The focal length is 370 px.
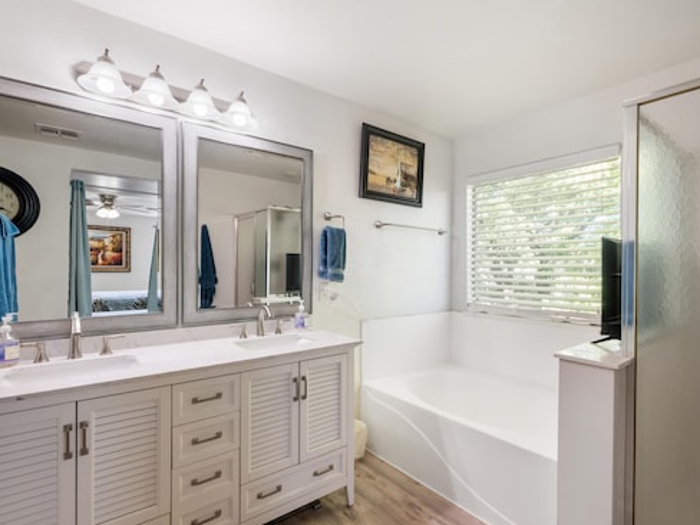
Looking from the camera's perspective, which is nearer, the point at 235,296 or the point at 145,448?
the point at 145,448

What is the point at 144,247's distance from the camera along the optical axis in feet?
6.65

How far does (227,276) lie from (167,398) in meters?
0.85

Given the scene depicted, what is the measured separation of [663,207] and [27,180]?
2.68 m

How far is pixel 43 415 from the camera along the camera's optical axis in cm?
136

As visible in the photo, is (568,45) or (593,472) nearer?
(593,472)

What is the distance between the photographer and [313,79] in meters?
2.51

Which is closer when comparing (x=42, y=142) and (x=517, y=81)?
(x=42, y=142)

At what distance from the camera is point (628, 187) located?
145 centimetres

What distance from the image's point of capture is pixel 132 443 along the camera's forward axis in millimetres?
1494

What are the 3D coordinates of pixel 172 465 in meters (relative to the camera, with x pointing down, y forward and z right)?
(0.83, 1.56, -0.71)

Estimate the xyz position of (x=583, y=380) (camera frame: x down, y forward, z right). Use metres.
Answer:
(0.48, 1.38, 0.94)

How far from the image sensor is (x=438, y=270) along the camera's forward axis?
339 centimetres

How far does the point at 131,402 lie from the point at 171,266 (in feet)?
2.61

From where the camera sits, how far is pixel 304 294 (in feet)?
8.37

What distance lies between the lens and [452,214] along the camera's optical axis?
11.5 ft

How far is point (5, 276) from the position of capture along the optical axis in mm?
1725

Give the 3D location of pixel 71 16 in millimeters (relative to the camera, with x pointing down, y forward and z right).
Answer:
(-1128, 1899, -1265)

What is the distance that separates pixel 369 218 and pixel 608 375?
6.46 ft

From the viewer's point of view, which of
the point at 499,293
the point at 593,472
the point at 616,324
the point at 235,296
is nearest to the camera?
the point at 593,472

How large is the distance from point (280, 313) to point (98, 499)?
125 cm

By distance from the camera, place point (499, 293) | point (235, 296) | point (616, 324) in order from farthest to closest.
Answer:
1. point (499, 293)
2. point (235, 296)
3. point (616, 324)

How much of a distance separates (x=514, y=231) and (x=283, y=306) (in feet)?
6.37
